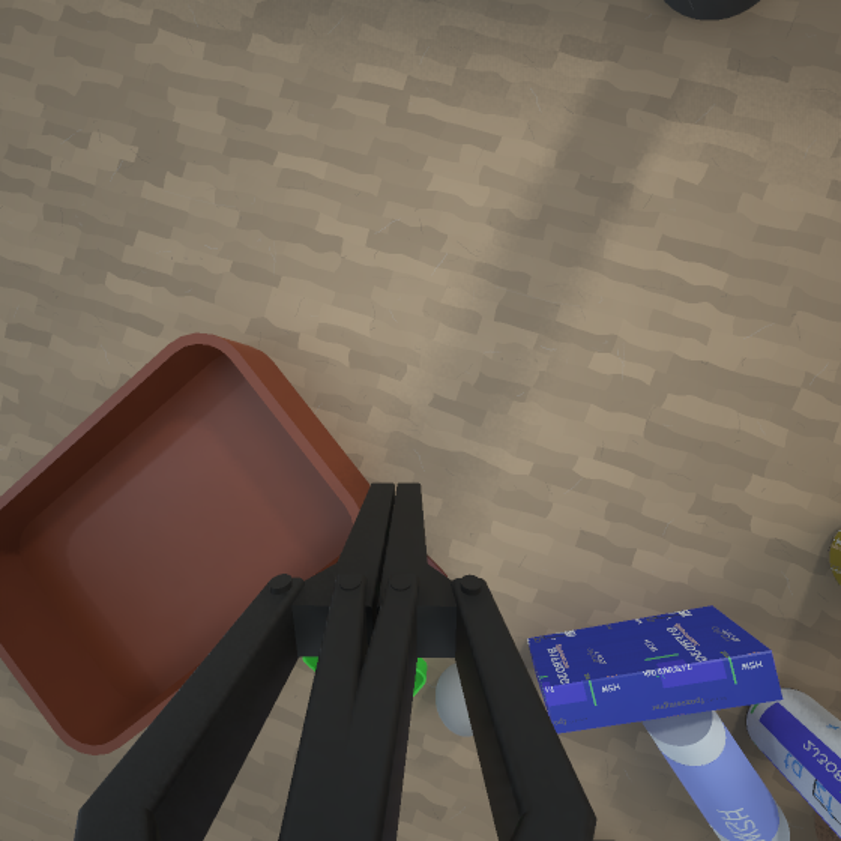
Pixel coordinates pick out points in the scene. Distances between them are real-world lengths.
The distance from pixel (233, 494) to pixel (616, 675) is 11.9 inches.
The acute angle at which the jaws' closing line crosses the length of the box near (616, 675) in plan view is 14°.
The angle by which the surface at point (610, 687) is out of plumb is 89°.
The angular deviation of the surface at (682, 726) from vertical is 0°.
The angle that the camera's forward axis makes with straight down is 6°.
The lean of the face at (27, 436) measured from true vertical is 90°.
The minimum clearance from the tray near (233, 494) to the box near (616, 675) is 5.7 inches.
